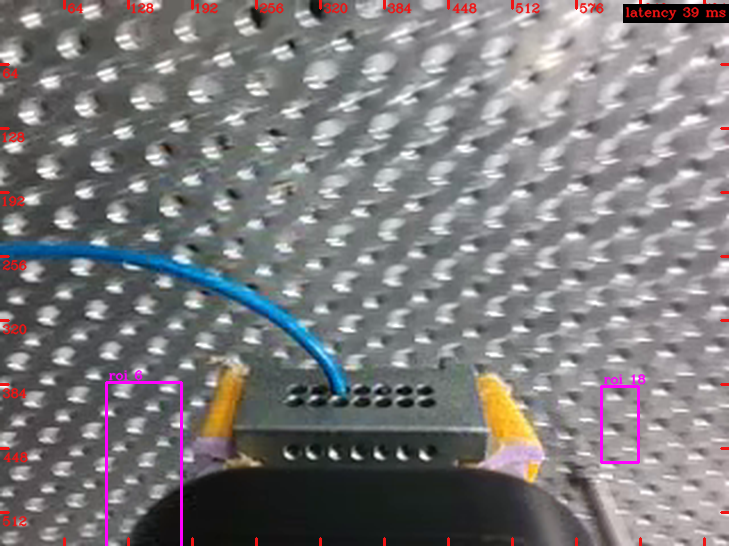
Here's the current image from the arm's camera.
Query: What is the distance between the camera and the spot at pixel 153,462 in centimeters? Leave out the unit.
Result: 31.4
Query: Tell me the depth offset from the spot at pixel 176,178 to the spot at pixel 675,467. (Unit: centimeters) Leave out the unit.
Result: 7.1
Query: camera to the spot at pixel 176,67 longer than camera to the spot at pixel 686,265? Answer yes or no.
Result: no
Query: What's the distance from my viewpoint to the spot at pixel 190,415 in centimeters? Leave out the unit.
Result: 30.3
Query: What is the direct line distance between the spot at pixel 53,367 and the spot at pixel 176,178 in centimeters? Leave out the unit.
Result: 10.4
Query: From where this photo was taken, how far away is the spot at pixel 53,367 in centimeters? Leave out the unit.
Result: 28.8
